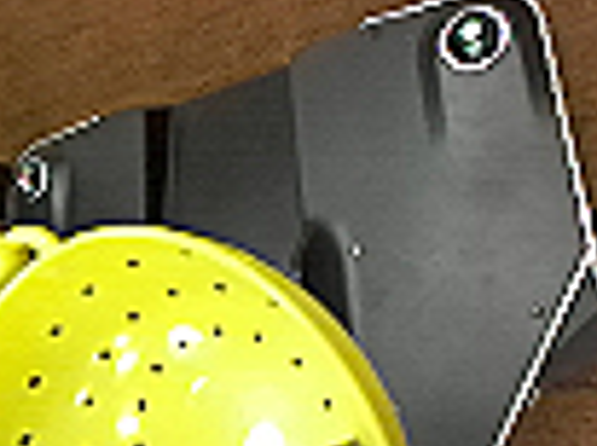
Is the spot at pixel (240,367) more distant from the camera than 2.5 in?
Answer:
yes
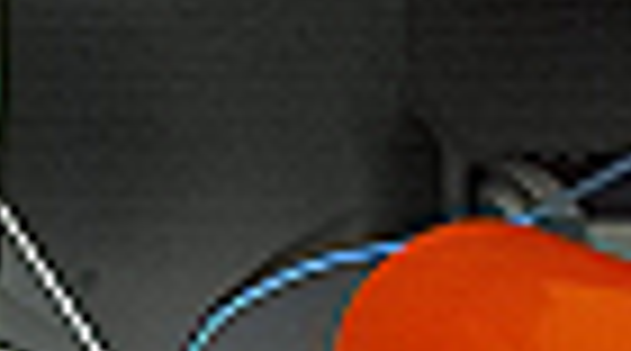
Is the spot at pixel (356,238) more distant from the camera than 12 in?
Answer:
yes
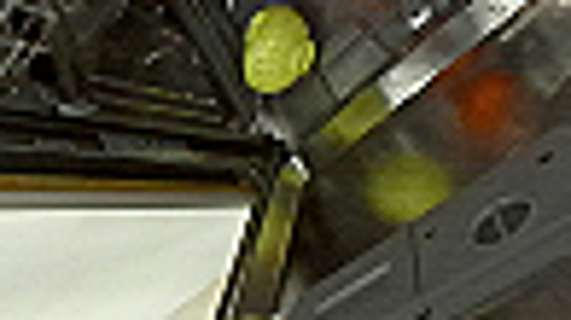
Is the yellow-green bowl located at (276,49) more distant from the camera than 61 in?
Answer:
no
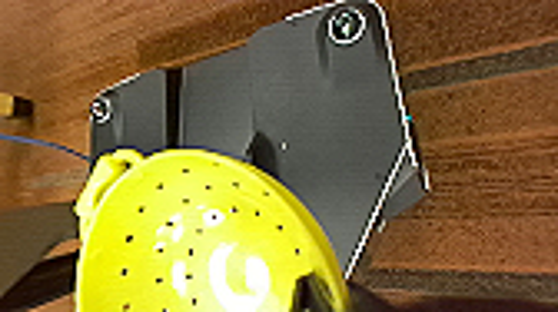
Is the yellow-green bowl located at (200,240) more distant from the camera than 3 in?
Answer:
yes
